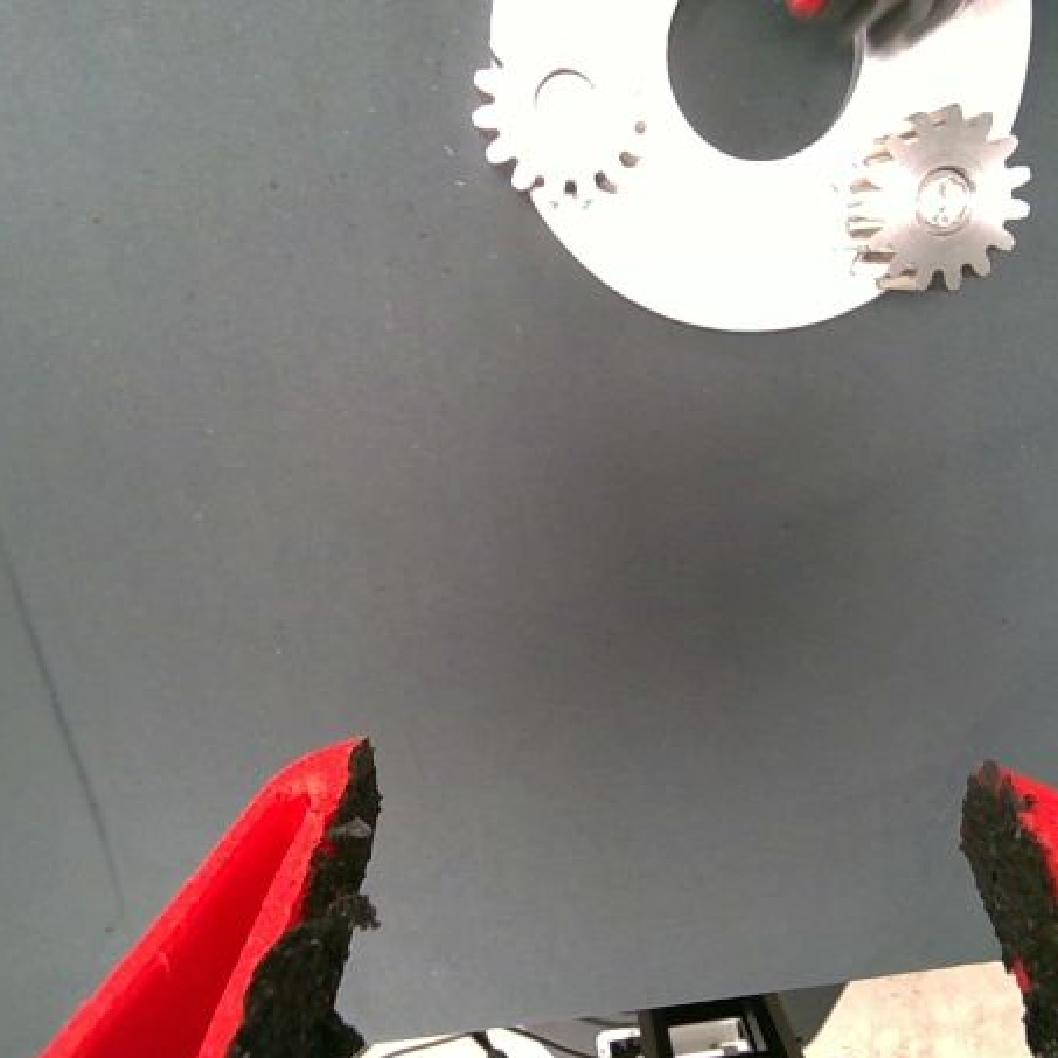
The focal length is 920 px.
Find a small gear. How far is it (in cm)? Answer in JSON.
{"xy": [933, 197], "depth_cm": 24.7}
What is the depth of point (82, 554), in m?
0.274
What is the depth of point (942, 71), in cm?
24.2
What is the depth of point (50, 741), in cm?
29.3
